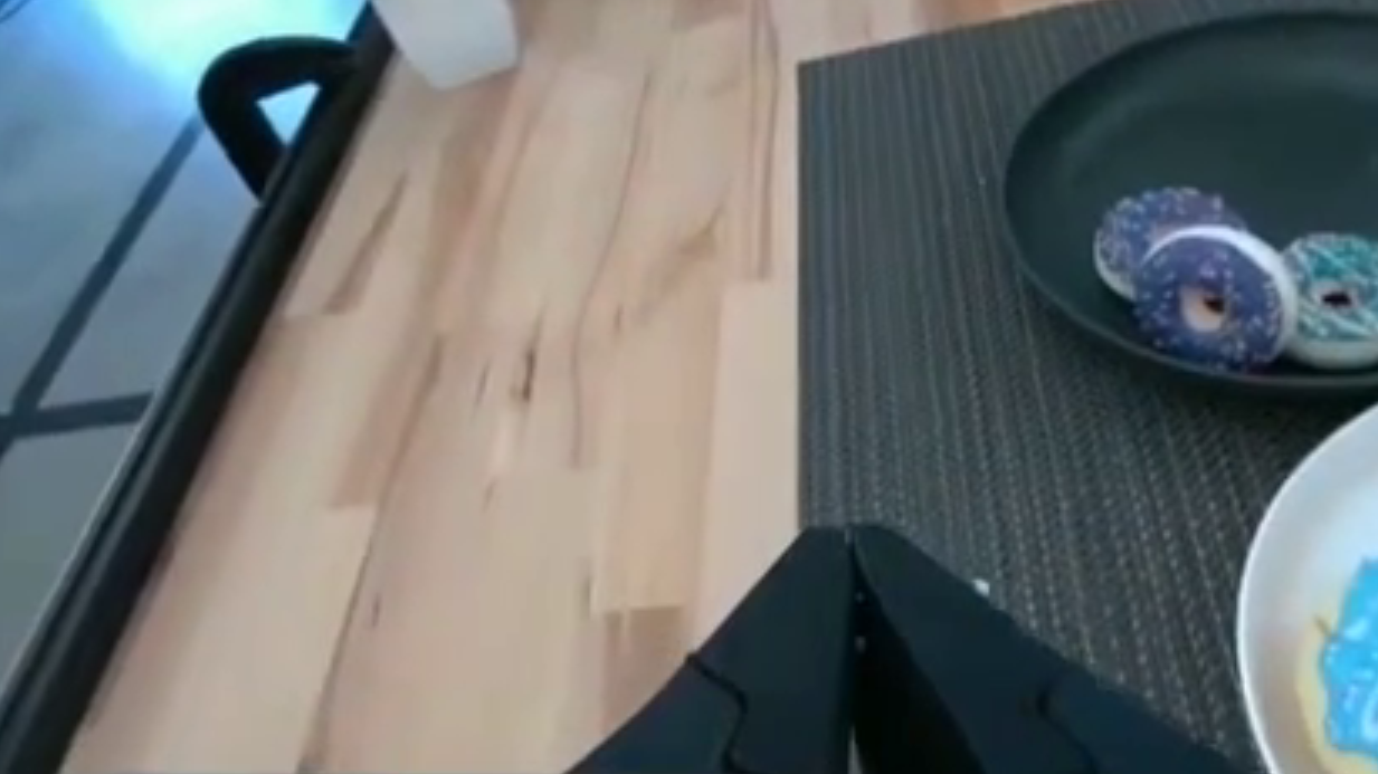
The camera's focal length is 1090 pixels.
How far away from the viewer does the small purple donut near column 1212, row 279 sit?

32.5 cm

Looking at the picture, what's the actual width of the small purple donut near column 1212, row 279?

4.7 cm

